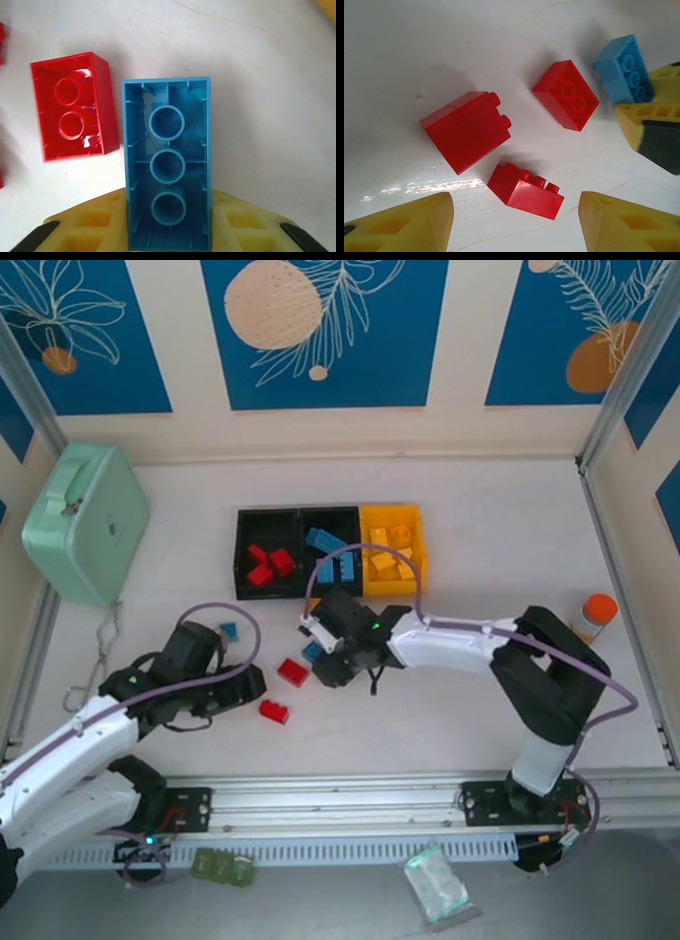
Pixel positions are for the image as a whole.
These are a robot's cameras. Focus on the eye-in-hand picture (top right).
<question>how much sideways and how much vertical for the gripper to target the bigger red block at (466, 130)
I need it in centimetres. Reply in plain English.</question>
<answer>Move the gripper 2.6 centimeters to the left and 2.2 centimeters up.</answer>
<question>so is the blue lego at (623, 68) left of the tool tip or what
Write 1 for yes and 0 for no.</question>
<answer>0</answer>
<question>does the gripper's pointing line pass within 1 centimeter of the small red lego at (525, 190)
Write 1 for yes and 0 for no.</question>
<answer>0</answer>
<question>How big a vertical shift, in the gripper frame, aims the gripper at the blue lego at (623, 68) in centimetres? Reply in plain English.</question>
<answer>Around 4.2 centimeters up, I think.</answer>
